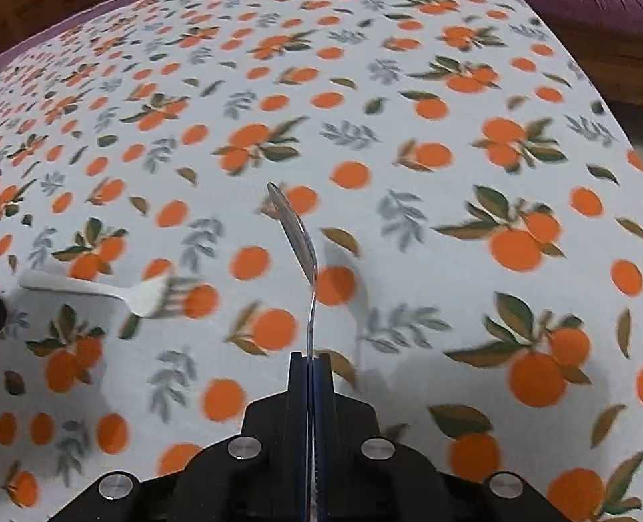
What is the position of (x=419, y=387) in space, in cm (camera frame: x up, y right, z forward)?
(-5.2, 4.1, 16.1)

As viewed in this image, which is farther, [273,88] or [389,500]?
[273,88]

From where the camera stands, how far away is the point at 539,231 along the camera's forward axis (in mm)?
190

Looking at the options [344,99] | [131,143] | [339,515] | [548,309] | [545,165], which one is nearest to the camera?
[339,515]

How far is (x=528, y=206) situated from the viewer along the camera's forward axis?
0.651 ft

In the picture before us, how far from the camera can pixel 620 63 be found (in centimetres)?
56.0

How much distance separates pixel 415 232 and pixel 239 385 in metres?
0.111

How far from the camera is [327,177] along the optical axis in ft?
0.759

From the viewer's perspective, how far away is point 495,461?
0.138 m

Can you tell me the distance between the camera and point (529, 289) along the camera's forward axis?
0.175 metres

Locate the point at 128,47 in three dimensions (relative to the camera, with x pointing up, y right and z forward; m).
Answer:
(0.265, -0.235, 0.416)

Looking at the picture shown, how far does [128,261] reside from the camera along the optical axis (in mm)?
225

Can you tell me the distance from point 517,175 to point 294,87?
172 mm

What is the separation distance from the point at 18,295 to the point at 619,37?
91.8cm

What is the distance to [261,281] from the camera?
202 mm

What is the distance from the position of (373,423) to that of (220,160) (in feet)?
0.685

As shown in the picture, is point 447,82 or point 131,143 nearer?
point 447,82

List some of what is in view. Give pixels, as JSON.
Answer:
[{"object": "metal spoon", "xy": [299, 233]}]
